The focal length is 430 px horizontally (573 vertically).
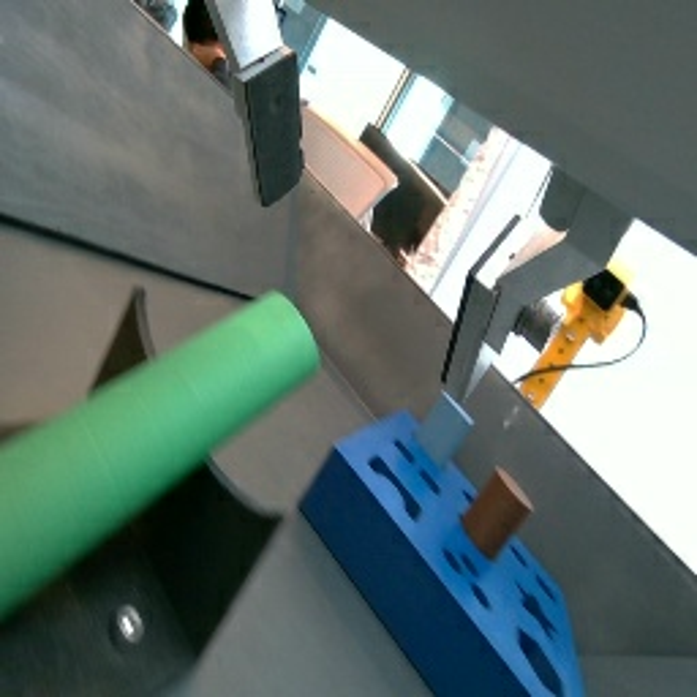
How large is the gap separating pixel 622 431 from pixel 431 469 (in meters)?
2.058

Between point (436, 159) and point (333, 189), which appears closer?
point (333, 189)

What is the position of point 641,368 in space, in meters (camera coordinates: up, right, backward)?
(-0.075, 1.452, -2.033)

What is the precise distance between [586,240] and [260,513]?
14.2 cm

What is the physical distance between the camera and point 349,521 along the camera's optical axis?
315mm

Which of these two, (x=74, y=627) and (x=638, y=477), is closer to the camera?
(x=74, y=627)

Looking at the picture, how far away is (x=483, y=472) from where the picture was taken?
54.8 cm

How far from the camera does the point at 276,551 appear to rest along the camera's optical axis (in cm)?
28.1

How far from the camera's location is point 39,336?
0.265 meters

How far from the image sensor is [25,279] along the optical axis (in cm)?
29.3

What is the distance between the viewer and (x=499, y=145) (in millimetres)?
635

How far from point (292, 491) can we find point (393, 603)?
100mm

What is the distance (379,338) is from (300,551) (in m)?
0.353

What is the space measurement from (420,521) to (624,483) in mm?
2133

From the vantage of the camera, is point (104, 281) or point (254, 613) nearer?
point (254, 613)

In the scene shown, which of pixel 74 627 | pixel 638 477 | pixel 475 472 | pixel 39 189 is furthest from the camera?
pixel 638 477

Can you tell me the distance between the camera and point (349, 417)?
0.538m

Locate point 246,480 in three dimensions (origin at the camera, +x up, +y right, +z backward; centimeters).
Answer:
(-7.3, -6.9, -31.1)

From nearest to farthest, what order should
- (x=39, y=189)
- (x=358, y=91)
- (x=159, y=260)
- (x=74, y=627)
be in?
(x=74, y=627) < (x=39, y=189) < (x=159, y=260) < (x=358, y=91)

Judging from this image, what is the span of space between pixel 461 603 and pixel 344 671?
3.48 inches

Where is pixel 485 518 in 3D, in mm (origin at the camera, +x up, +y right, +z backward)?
(-113, 128, -374)

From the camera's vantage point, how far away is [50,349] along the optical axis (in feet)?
0.863

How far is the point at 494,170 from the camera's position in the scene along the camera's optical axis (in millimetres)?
644
